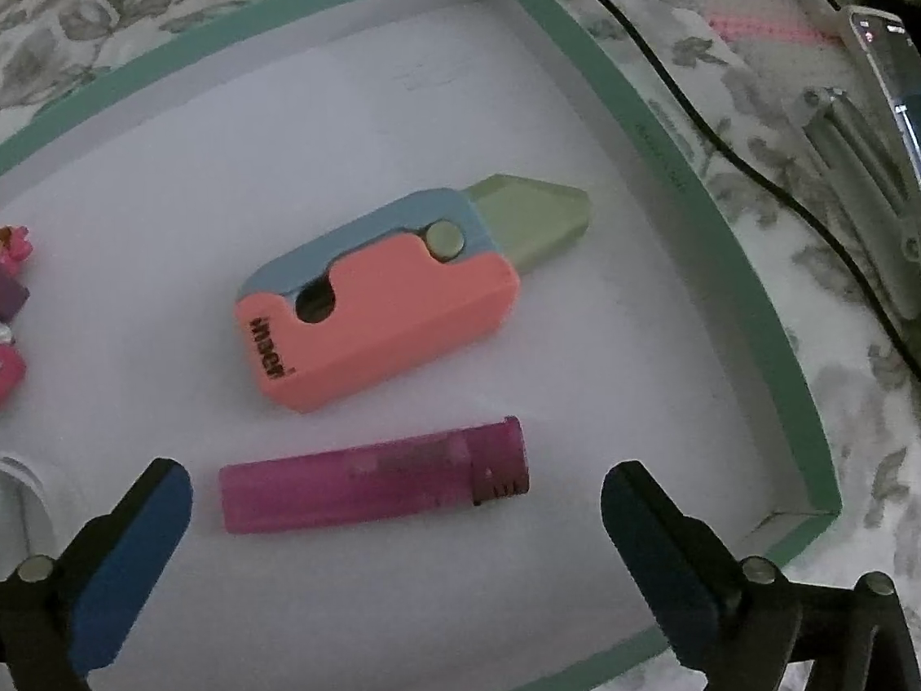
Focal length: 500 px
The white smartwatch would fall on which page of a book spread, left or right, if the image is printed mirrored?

Right

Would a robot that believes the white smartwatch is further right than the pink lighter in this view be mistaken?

Yes

